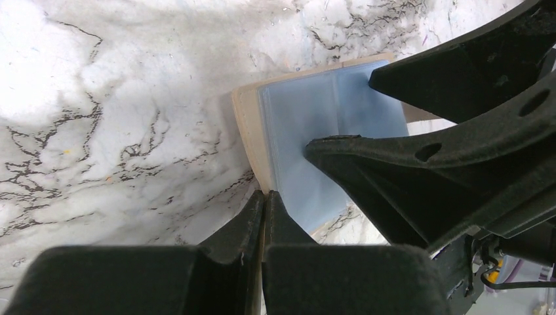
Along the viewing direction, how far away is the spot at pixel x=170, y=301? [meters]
0.030 meters
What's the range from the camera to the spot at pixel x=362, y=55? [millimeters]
209 millimeters
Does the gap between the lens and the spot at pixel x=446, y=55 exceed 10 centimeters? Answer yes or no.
yes
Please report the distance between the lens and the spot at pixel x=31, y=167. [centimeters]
10.7 centimeters
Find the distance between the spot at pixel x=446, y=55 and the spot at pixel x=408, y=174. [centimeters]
8.6 centimeters
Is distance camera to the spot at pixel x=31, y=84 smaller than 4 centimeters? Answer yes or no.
no
